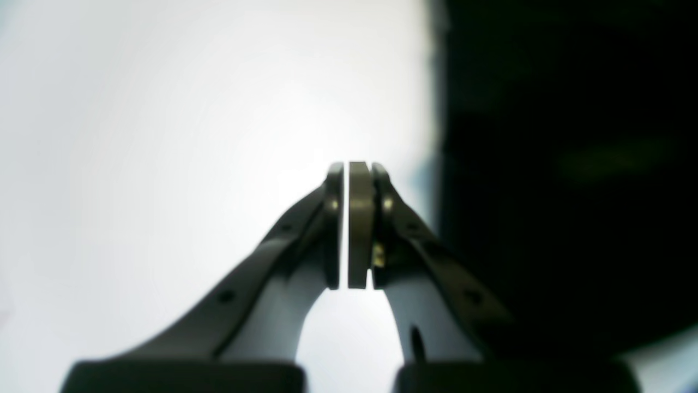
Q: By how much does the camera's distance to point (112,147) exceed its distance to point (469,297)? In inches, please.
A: 7.9 in
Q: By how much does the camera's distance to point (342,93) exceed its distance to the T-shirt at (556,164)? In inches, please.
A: 1.1 in
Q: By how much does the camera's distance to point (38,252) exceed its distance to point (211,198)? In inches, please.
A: 3.1 in
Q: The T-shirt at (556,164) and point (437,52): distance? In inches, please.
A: 3.6 in
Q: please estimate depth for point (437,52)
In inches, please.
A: 6.7 in
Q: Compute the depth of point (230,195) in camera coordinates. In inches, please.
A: 8.7 in
